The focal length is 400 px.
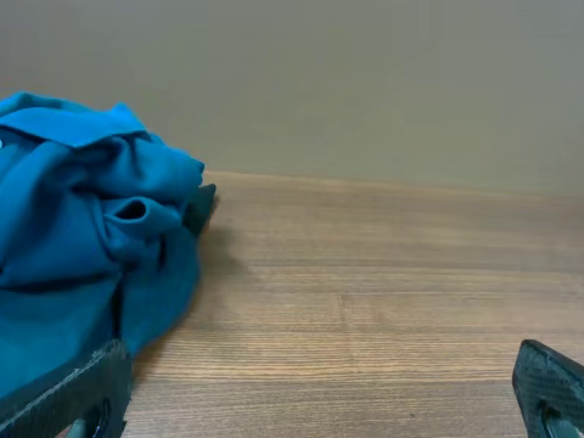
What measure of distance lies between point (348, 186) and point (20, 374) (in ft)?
1.54

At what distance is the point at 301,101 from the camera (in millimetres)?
566

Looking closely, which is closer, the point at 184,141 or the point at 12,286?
the point at 12,286

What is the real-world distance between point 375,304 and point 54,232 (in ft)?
0.87

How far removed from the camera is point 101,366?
0.09m

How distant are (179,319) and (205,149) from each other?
1.065ft

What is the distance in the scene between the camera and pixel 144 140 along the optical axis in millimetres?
353

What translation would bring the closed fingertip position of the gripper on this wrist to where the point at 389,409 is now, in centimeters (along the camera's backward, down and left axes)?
(-18.2, 10.3, -6.3)

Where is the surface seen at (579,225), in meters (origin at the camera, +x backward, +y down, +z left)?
(-0.560, 0.010, -0.438)

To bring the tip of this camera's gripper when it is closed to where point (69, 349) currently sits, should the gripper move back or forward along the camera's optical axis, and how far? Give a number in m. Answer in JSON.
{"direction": "forward", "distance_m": 0.143}

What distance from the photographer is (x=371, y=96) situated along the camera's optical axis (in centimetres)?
56.2

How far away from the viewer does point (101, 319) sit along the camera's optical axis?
0.28 m

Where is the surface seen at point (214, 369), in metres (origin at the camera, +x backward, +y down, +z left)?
(-0.299, 0.112, 0.057)

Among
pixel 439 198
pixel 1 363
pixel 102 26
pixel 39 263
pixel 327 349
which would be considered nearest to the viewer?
pixel 1 363

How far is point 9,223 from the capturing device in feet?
0.78

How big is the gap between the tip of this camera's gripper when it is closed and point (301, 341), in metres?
0.24

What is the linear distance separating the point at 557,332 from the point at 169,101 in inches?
21.54

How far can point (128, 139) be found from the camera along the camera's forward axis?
1.098 feet

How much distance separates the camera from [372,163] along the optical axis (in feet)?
2.03

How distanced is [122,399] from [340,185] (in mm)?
534

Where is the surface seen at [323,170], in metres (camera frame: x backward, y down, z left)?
(-0.624, -0.076, -0.050)

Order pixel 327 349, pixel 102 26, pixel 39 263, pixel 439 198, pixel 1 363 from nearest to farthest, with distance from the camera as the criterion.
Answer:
pixel 1 363
pixel 39 263
pixel 327 349
pixel 102 26
pixel 439 198

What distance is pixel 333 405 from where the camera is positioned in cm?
27.7

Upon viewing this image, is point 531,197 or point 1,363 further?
point 531,197

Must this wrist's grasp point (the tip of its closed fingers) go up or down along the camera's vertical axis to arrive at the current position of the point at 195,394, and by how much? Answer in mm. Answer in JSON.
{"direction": "down", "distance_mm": 88}

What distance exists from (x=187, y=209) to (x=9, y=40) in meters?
0.33

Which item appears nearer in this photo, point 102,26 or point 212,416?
point 212,416
